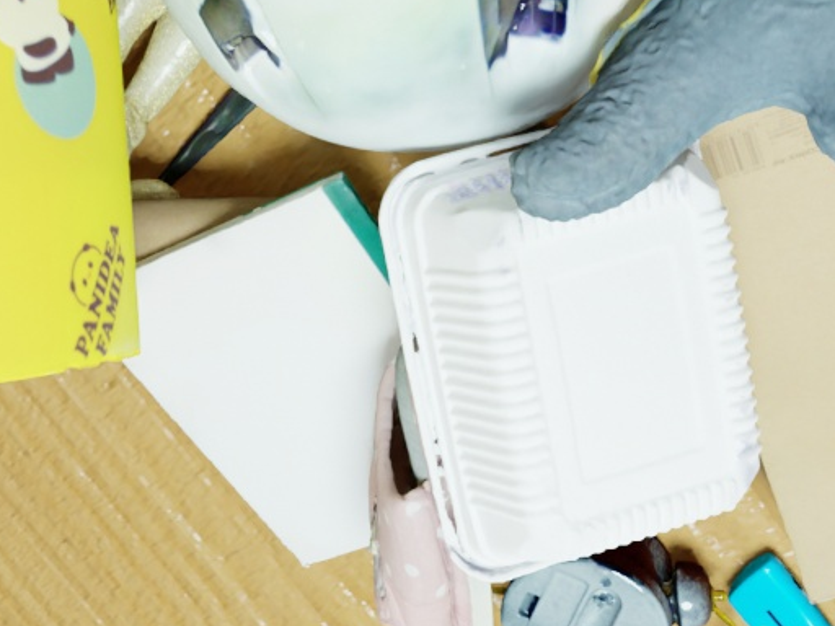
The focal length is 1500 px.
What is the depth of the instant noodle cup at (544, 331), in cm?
57.5
